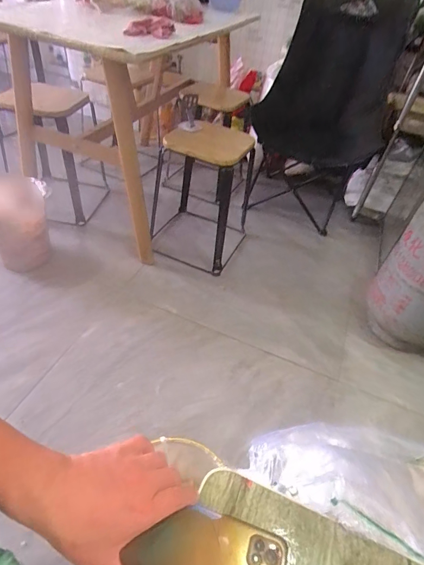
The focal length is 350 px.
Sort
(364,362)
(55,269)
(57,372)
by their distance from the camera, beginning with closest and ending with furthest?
(57,372) < (364,362) < (55,269)

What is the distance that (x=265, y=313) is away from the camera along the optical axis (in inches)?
49.56

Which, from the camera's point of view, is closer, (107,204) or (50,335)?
(50,335)

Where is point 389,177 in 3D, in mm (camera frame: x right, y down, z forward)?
(816, -482, 1630)

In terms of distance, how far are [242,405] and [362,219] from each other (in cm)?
121.1

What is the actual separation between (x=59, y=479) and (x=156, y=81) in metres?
1.646

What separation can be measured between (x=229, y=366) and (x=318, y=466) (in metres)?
0.657

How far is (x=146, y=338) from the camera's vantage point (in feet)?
3.762

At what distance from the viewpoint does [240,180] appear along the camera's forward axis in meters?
1.961

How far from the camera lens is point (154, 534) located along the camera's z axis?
347 mm

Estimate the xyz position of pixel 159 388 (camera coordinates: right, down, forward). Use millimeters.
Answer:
(-156, 315, 1025)

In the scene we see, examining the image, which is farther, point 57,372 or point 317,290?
point 317,290

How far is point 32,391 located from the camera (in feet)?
3.197

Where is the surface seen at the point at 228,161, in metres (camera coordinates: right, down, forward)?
(0.055, -0.396, 1.156)

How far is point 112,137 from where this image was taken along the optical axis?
4.022ft

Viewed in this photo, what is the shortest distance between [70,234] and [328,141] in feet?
4.587

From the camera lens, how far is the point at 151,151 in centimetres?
207.7

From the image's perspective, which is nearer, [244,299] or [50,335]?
[50,335]

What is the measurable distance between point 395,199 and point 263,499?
1630 millimetres

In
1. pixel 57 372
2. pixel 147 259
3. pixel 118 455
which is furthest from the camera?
pixel 147 259

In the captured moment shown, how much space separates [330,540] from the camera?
0.368 m

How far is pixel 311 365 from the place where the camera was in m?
1.136

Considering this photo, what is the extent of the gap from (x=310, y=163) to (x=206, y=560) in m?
1.901
